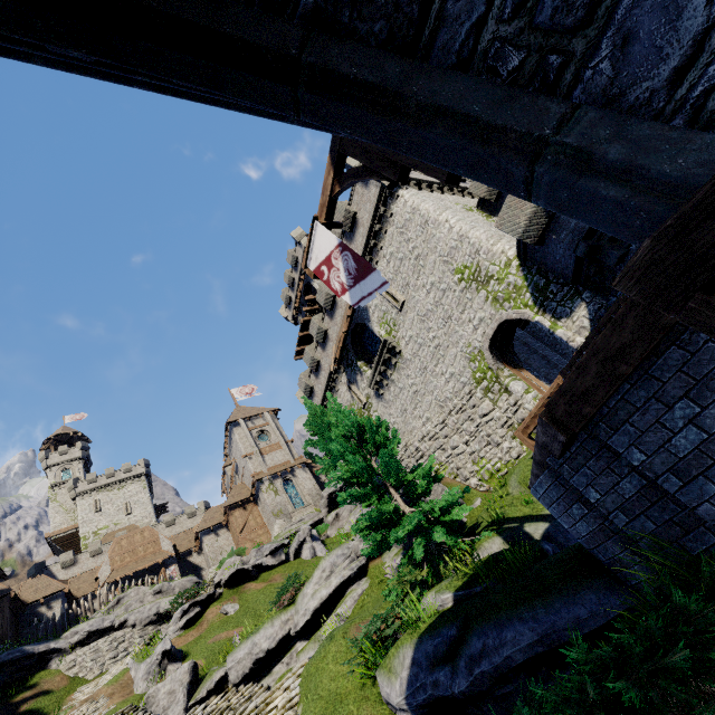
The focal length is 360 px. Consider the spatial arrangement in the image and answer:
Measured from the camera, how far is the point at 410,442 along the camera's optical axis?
22.6 m

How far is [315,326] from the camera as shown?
28312 mm

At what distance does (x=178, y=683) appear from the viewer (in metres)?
15.2

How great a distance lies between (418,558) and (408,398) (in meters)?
13.0

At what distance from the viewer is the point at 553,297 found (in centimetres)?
1441

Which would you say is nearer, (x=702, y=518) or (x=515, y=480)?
(x=702, y=518)

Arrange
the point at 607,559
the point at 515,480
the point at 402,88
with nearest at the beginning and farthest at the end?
the point at 402,88 < the point at 607,559 < the point at 515,480

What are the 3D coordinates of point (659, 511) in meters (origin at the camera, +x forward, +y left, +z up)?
(4.14, -3.50, -1.78)

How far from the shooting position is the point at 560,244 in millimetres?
12805

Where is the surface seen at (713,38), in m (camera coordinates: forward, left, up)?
(1.47, -1.47, 1.32)

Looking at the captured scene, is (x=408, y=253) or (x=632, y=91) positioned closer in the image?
(x=632, y=91)

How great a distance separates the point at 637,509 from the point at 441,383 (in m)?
15.7

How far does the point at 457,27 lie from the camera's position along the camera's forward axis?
2.03 meters

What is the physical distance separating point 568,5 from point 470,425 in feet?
59.1

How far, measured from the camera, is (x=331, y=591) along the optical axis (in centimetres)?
1474

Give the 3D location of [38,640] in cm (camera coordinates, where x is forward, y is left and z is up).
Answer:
(2422, 2161, -1919)

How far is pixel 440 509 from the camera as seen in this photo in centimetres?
1142

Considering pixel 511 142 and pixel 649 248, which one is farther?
pixel 511 142

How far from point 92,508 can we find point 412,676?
68.8 m

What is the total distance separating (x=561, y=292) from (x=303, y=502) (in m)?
34.4

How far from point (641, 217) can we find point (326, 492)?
122ft

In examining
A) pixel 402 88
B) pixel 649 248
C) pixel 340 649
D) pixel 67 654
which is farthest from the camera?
pixel 67 654

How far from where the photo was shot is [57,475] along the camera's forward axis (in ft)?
204
